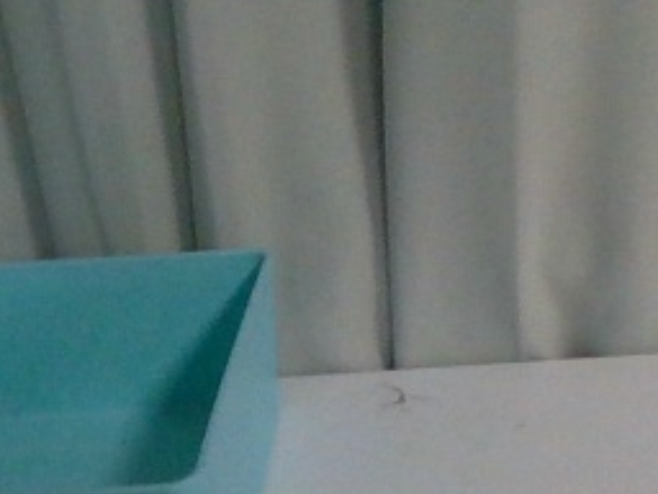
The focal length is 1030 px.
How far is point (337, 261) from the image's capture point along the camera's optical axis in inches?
25.19

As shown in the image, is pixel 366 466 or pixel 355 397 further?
pixel 355 397

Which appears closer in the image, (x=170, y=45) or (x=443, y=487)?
(x=443, y=487)

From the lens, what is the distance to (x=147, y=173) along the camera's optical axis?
0.615 m

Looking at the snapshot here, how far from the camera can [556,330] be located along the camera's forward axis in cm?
66.4

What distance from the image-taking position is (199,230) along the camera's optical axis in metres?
0.633

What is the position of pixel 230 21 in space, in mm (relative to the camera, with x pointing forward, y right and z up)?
(573, -50, 116)

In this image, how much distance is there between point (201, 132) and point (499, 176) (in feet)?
0.553

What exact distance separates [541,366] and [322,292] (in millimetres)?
148

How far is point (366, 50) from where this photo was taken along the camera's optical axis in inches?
23.31

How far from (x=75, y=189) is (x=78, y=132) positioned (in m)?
0.036

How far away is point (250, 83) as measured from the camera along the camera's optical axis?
1.931 ft

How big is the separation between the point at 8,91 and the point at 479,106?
26.6cm

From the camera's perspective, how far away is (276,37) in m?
0.582

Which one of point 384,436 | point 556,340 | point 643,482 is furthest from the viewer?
point 556,340

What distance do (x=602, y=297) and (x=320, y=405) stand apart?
0.638ft

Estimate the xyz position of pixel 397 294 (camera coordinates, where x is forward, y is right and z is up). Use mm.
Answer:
(646, 43, -30)

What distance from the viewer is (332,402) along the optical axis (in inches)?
24.97

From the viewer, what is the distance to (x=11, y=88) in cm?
62.4

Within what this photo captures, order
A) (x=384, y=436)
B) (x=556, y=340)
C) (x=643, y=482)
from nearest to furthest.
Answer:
(x=643, y=482) < (x=384, y=436) < (x=556, y=340)

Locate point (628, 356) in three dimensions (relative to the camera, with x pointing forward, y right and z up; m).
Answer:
(0.653, 0.196, -0.071)

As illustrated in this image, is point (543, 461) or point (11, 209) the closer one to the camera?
point (543, 461)

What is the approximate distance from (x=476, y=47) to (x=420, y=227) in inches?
4.47
